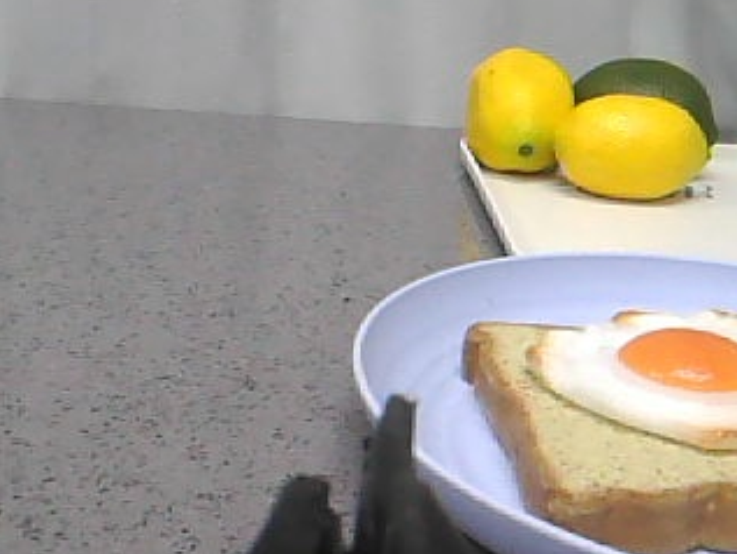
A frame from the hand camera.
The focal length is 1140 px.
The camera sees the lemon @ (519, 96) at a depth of 25.0 in.
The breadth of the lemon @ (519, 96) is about 2.2 in.
